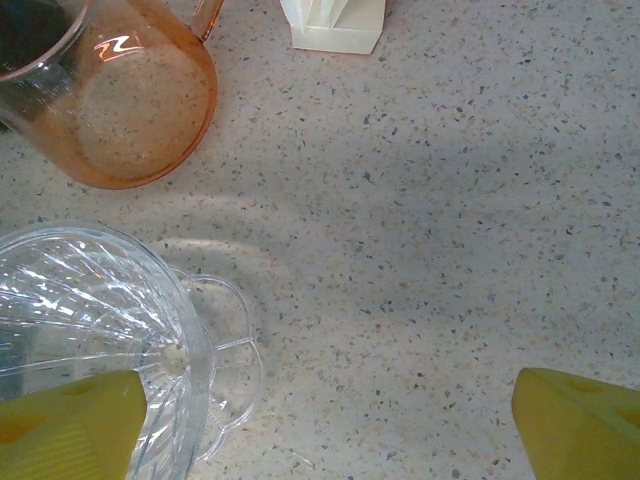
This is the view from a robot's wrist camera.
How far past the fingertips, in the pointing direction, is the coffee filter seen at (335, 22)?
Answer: 16.4 cm
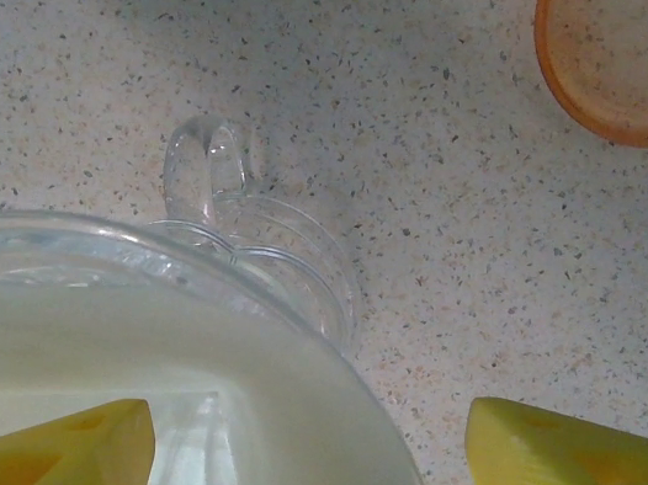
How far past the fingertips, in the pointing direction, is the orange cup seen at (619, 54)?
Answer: 16.3 cm
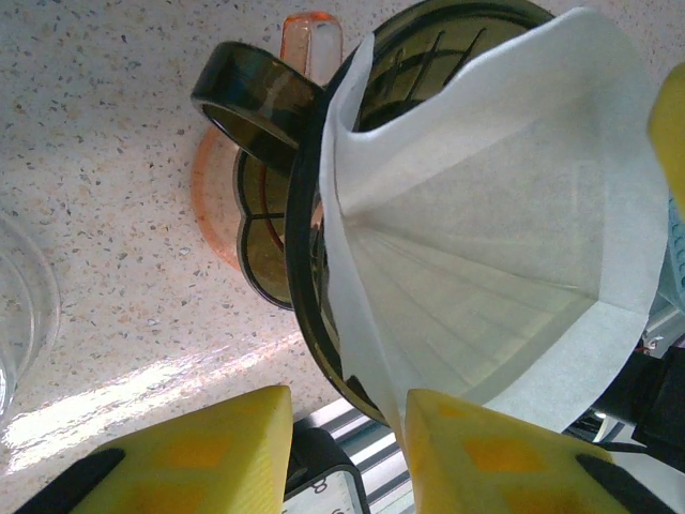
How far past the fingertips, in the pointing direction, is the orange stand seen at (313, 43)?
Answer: 12.5 cm
